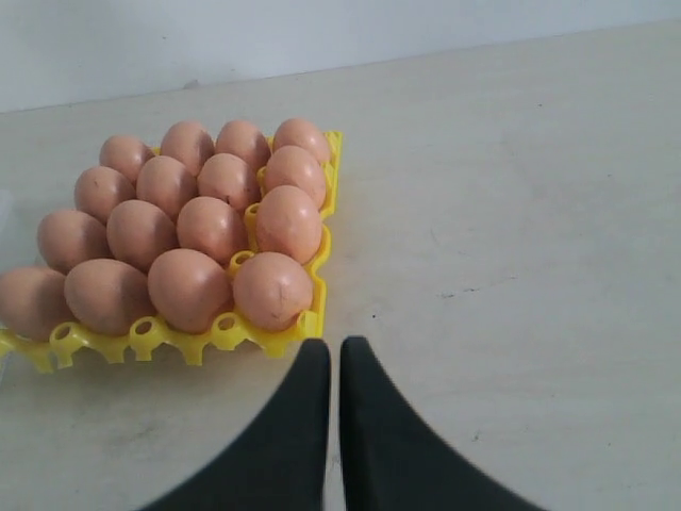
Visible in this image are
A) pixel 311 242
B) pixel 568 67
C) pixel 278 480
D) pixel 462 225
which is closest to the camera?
pixel 278 480

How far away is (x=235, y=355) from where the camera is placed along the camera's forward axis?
0.326 m

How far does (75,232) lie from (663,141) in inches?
17.84

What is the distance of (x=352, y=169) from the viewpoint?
46.3 cm

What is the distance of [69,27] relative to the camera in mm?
613

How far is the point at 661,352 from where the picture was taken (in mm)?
290

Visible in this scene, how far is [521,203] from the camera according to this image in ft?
1.309

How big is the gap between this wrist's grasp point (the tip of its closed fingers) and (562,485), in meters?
0.181

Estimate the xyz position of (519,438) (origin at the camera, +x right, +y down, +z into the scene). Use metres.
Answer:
(0.090, 0.101, 0.263)

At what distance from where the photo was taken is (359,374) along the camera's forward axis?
9.8 centimetres

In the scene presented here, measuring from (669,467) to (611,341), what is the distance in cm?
7.3

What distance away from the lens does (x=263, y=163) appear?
0.405 metres

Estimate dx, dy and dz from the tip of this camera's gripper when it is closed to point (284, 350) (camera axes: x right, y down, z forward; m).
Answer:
(-0.030, 0.034, 0.174)

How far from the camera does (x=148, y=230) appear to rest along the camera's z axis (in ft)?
1.057

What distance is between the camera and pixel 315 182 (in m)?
0.360

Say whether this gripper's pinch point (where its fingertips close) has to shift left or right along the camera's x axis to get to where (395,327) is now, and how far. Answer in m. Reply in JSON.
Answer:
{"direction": "right", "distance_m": 0.035}

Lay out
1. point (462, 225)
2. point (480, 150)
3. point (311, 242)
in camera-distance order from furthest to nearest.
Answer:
point (480, 150) → point (462, 225) → point (311, 242)

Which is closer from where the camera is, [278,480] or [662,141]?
[278,480]

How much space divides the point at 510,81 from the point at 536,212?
0.219 meters

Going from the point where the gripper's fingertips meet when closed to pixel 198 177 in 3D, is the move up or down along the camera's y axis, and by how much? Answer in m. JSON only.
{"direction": "up", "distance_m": 0.072}

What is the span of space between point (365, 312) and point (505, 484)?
0.127 m

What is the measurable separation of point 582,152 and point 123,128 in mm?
459

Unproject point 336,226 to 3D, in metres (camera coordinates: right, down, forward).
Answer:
(-0.002, -0.006, 0.408)

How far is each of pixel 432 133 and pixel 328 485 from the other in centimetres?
33.0

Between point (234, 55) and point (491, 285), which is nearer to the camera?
point (491, 285)

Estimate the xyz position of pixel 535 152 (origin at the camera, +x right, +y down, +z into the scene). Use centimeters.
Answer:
(16.7, -6.9, 44.7)

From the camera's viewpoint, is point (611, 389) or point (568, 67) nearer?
point (611, 389)
